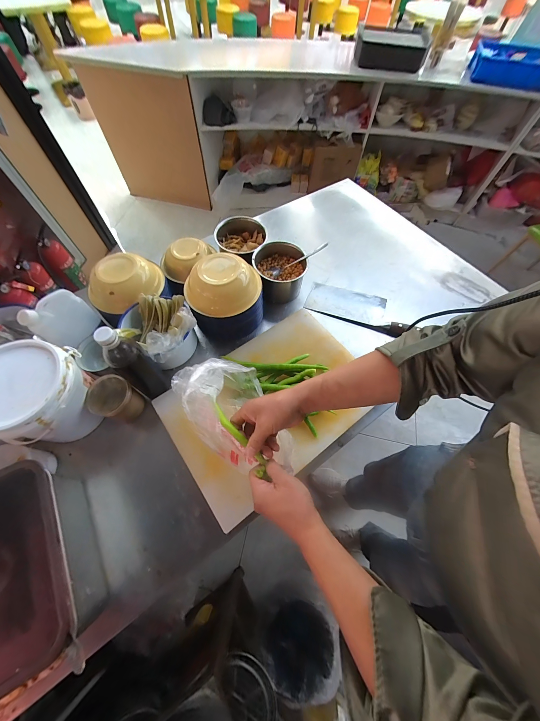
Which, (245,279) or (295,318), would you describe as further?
(295,318)

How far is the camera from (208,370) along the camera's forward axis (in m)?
0.443

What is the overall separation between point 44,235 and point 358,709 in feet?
6.401

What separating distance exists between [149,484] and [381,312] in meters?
0.735

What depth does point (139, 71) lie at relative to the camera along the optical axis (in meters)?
1.341

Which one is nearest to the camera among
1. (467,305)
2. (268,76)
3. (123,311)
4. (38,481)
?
(38,481)

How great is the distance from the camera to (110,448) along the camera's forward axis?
0.549 metres

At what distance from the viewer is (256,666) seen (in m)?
0.670

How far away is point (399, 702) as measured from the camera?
0.213 m

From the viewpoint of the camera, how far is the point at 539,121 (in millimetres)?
1296

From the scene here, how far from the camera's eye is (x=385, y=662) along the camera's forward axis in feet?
0.739

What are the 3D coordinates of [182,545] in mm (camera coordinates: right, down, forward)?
(-169, 356, 478)

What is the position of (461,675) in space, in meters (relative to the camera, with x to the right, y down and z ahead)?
(0.181, 0.297, 0.235)

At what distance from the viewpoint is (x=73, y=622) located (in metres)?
0.335

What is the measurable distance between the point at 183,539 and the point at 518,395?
0.566 meters

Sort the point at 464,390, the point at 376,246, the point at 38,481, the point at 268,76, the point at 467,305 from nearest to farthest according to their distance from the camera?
1. the point at 464,390
2. the point at 38,481
3. the point at 467,305
4. the point at 376,246
5. the point at 268,76

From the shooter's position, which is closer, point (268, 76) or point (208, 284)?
point (208, 284)

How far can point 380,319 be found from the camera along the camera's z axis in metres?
0.712

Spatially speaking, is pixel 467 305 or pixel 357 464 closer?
pixel 467 305

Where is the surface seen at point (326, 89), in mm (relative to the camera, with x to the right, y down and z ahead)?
(331, -1573, 1442)

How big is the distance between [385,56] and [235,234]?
4.700 feet

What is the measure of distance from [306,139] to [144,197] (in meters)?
1.369

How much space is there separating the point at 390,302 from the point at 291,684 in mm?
1170
